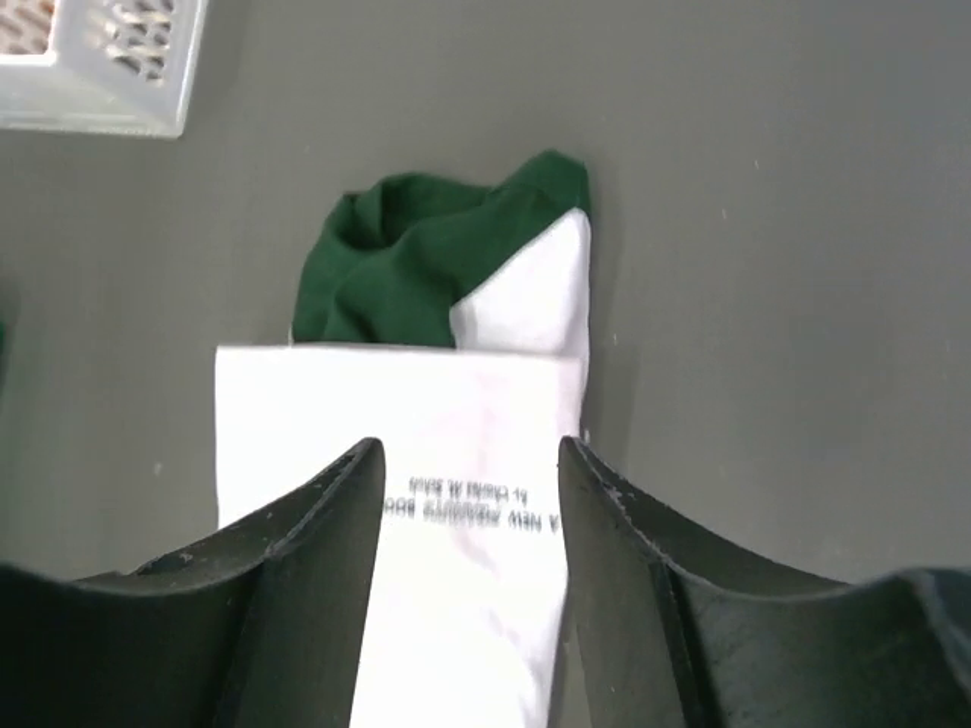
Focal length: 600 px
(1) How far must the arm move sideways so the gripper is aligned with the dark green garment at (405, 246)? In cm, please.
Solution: Left by 3.6 cm
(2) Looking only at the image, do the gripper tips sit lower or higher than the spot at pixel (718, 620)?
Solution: Higher
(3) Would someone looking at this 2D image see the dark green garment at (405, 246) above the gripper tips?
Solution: Yes
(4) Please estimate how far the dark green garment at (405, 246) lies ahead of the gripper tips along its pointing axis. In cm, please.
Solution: ~15.8 cm
